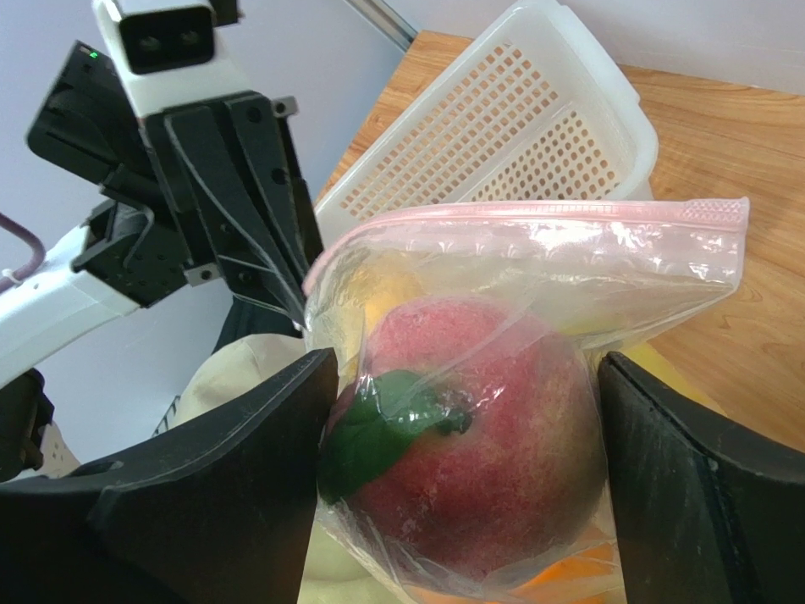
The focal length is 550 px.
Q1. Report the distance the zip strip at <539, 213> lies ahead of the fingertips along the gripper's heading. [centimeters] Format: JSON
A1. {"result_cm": 2.3}

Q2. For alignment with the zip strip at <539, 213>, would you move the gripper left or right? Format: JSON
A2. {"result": "right"}

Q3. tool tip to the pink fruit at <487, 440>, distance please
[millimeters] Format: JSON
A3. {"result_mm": 39}

